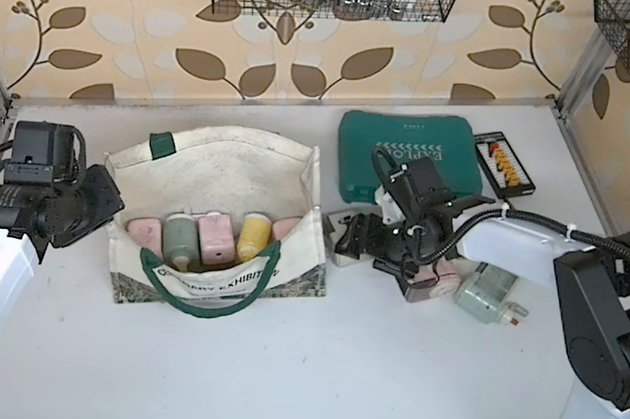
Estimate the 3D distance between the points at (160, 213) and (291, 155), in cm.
24.8
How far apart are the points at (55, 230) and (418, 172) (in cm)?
46.9
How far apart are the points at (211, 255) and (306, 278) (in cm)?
15.2
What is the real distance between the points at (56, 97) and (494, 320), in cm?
92.8
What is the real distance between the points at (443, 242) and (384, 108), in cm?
55.2
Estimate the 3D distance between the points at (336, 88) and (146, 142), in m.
0.510
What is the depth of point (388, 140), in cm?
109.7
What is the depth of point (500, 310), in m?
0.888
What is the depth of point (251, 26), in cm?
111.5
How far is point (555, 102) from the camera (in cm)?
124.0
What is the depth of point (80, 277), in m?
0.972
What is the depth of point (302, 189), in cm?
82.4
